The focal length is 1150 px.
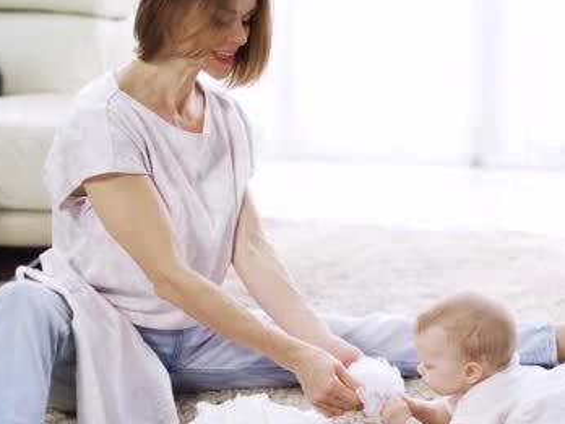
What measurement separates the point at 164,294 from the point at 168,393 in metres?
0.21

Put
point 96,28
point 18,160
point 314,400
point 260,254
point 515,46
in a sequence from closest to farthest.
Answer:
point 314,400, point 260,254, point 18,160, point 96,28, point 515,46

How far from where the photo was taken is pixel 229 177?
5.96ft

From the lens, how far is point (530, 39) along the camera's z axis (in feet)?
13.7

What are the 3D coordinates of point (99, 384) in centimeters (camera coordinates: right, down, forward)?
(-26, 24, 164)

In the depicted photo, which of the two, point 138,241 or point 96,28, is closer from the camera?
point 138,241

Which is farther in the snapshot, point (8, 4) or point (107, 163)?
point (8, 4)

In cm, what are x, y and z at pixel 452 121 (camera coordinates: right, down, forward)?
(66, -35, 440)

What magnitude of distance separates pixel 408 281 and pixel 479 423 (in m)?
1.04

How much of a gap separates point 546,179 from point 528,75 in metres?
0.41

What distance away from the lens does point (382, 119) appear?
14.7ft

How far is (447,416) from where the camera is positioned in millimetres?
1685

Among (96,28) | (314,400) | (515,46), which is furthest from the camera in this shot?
(515,46)

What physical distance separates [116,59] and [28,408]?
1.88 m

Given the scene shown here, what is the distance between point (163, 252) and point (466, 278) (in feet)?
3.97

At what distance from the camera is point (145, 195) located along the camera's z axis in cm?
160

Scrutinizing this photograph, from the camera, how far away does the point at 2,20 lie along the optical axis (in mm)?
3247

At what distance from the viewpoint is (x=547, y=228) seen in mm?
3191

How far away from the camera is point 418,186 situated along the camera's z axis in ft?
13.1

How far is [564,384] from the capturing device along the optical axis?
1594 millimetres

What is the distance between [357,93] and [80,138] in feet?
9.64

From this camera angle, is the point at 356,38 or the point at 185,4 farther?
the point at 356,38

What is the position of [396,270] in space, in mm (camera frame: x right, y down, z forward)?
(273, 140, 2722)
